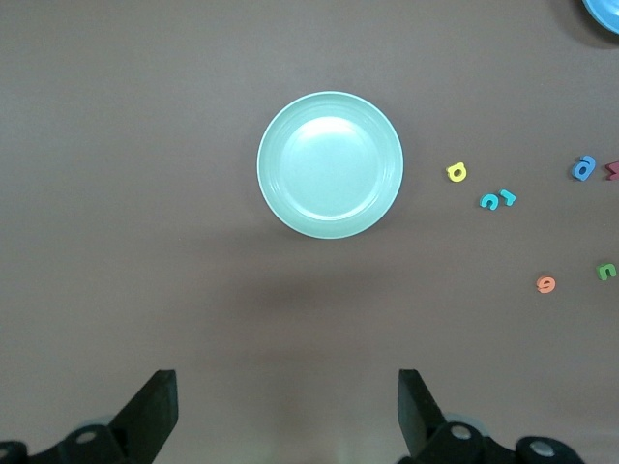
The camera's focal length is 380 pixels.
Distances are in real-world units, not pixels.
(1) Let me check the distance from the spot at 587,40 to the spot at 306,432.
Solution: It's about 72.0 cm.
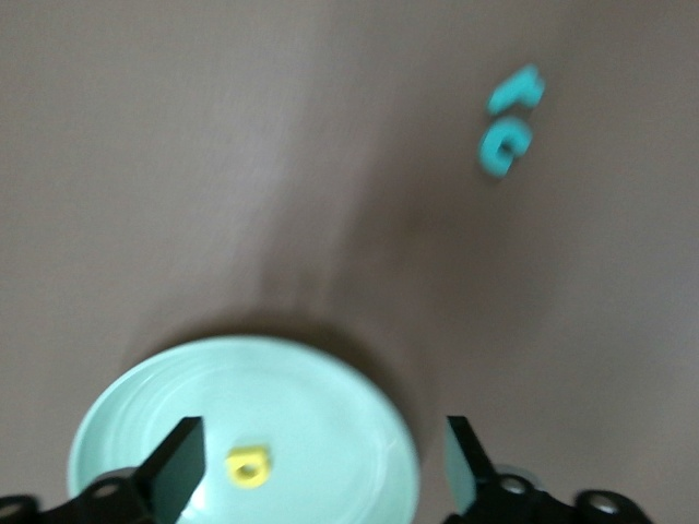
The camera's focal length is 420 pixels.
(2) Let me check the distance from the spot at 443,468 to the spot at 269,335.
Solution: It's about 14.3 cm.
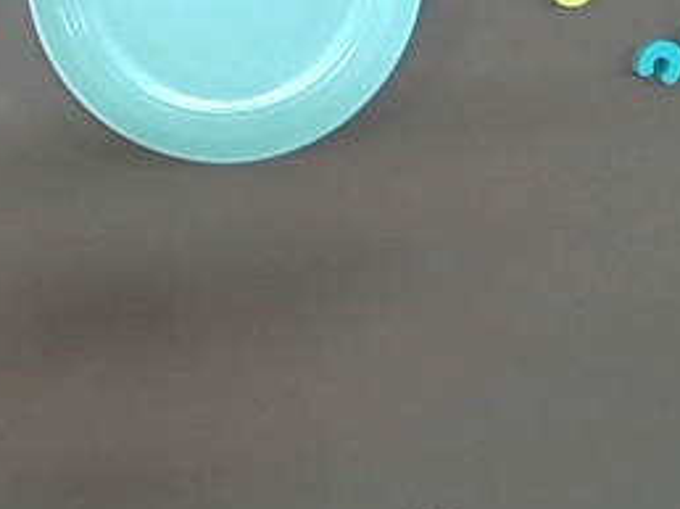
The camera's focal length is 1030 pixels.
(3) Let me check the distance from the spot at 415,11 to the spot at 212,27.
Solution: It's about 10.3 cm.
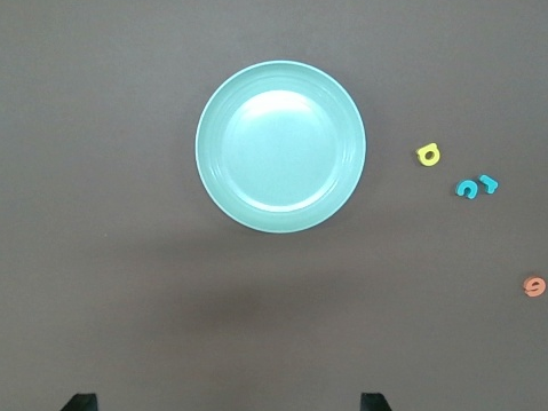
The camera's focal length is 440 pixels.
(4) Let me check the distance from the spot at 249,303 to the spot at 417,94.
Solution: It's about 33.2 cm.
